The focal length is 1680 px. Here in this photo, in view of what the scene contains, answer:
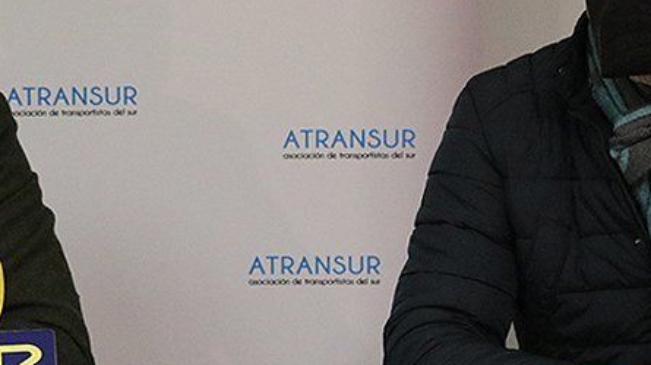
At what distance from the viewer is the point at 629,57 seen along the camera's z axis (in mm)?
2757

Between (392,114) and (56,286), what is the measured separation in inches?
52.9

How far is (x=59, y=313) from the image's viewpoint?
8.92ft

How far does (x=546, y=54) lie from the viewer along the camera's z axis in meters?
2.98

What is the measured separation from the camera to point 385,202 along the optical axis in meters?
3.94

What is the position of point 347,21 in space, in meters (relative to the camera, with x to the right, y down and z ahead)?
(0.05, -0.37, 3.89)

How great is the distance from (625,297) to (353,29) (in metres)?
1.31

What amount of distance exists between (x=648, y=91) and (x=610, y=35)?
0.68 ft

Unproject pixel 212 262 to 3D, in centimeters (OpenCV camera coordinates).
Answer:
(-27, 19, 395)

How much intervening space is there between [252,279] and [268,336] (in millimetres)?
140

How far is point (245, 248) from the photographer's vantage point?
12.9 ft

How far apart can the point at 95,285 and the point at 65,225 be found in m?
0.16

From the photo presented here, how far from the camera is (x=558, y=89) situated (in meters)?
2.90

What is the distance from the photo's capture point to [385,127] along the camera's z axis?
392 centimetres

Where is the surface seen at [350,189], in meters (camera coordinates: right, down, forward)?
(0.06, 0.02, 3.93)

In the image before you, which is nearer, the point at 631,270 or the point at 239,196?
the point at 631,270

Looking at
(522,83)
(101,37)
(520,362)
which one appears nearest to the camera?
(520,362)

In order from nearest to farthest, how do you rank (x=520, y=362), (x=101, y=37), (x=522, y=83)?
(x=520, y=362) → (x=522, y=83) → (x=101, y=37)

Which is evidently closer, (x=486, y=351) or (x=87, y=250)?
(x=486, y=351)

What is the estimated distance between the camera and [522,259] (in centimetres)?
282

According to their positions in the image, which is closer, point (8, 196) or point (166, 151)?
point (8, 196)

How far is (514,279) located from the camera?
2.81 meters

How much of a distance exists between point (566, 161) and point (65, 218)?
1.52m
